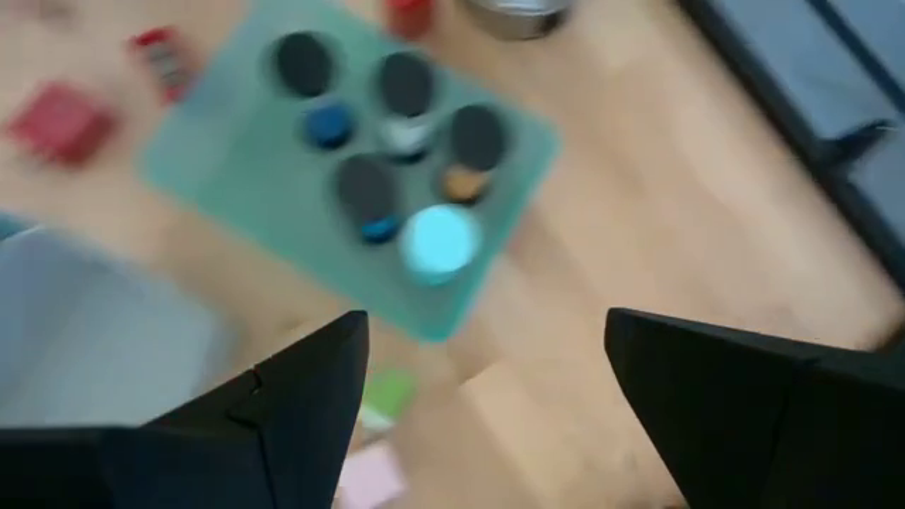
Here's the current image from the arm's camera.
(1) Give the two-axis move, ignoring depth, that centers the gripper on the small red block at (61,127).
Solution: 314 mm to the left and 23 mm up, roughly.
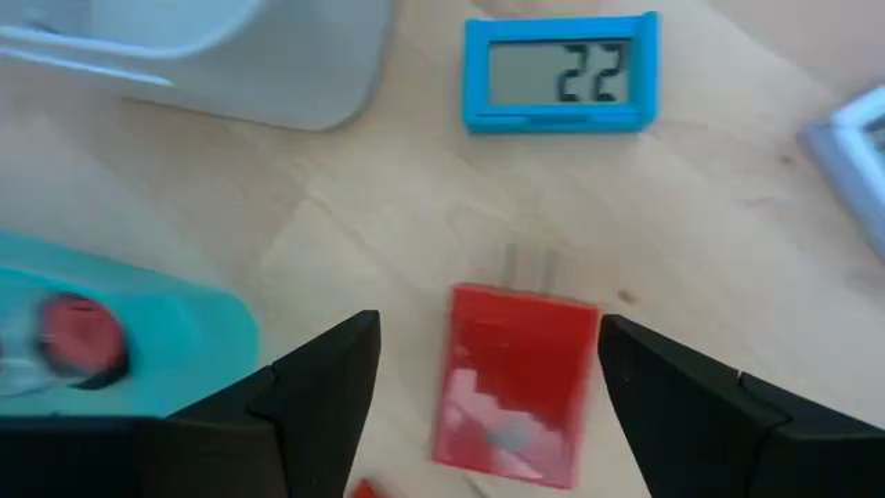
(2) Give the two-axis move, ignoring depth, that centers the gripper on the red plug block at (523,334).
Solution: 12 mm to the right and 11 mm down, roughly.
